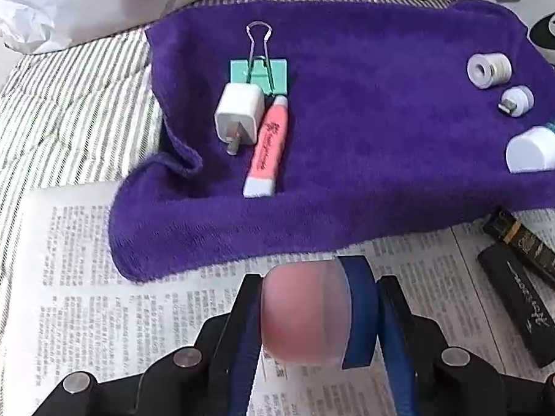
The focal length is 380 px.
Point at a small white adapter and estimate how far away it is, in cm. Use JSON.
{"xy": [517, 100], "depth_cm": 27.7}
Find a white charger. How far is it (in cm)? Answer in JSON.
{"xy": [240, 114], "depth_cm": 22.0}
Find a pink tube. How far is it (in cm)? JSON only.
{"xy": [266, 151], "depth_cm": 22.3}
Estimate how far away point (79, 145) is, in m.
0.235
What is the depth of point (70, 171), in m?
0.221
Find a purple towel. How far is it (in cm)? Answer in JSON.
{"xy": [375, 132], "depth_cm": 25.8}
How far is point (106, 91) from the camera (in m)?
0.269
